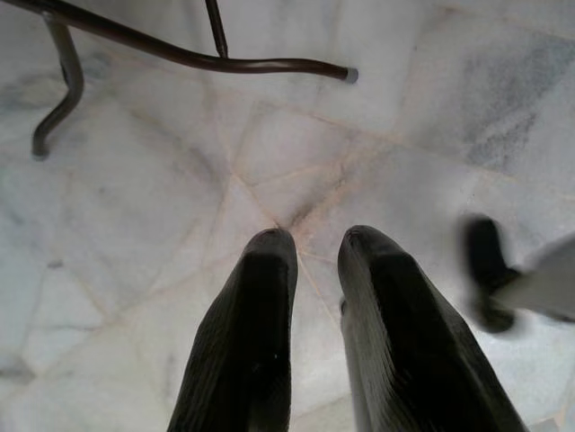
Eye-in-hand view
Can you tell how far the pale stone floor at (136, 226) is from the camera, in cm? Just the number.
71.3
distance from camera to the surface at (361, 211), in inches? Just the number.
25.9
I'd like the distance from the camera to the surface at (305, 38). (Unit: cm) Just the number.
67.3
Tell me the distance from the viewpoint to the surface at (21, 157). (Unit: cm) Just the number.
80.4
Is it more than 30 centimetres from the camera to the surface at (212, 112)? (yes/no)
yes
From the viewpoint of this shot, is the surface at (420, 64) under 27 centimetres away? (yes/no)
no
